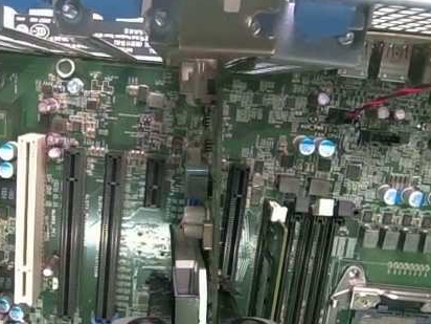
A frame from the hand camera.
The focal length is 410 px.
I want to know how far the point at (397, 178) is from the camera. I need it in cm. Digits only. 22
In terms of distance from the camera, by what margin does the point at (388, 215) exceed the point at (52, 46)? I need it in cm. Digits only. 8
distance the motherboard at pixel (139, 220) and the point at (161, 16)
I need it in cm. Digits only. 14
Work out how far the motherboard at pixel (139, 220) is from the camera's viewpoint. I need it in cm. Digits only. 21
Say which is more distant from the camera: the point at (197, 51) or the point at (234, 108). point at (234, 108)
Range to the point at (161, 16)? I need it in cm. Digits only. 9
Work out how far the point at (234, 108) is from the point at (52, 46). I need it in cm. Digits only. 9
